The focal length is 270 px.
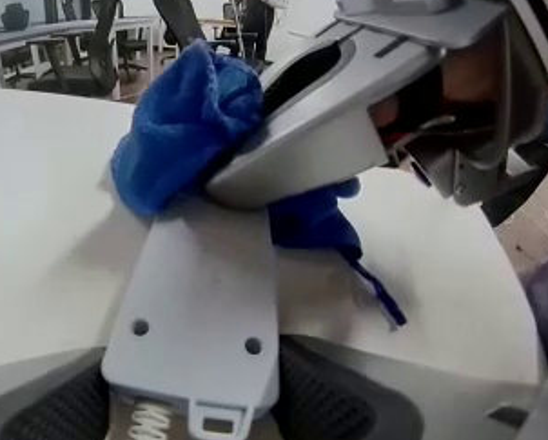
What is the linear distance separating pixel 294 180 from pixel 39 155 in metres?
0.230

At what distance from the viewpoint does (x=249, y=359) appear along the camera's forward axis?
81mm

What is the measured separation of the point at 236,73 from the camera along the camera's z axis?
114 mm

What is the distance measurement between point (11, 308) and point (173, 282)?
91 mm

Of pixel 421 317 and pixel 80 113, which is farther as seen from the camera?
pixel 80 113

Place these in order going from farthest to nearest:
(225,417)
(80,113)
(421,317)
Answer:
(80,113), (421,317), (225,417)

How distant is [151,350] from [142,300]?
0.059 feet

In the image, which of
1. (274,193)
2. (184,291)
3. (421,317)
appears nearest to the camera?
(184,291)

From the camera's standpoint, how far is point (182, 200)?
119 millimetres

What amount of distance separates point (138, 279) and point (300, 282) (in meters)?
0.093

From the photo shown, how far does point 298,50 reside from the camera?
140mm

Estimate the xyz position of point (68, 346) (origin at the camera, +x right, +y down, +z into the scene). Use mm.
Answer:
(-85, 58, 90)

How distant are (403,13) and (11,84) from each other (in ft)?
12.898

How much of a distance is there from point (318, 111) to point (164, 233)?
73 millimetres

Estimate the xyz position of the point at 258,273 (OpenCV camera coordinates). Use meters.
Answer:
(-0.005, 0.020, 0.104)

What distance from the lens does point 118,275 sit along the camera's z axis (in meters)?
0.126

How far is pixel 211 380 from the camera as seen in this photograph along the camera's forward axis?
73mm

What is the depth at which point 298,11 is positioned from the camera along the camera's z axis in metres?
3.747

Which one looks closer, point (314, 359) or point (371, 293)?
point (314, 359)

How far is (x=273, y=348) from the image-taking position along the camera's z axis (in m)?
0.086

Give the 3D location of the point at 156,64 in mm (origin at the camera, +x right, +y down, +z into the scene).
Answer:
(-1577, -2292, 3360)

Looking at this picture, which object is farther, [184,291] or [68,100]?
[68,100]

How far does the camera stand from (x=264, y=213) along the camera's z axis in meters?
0.116
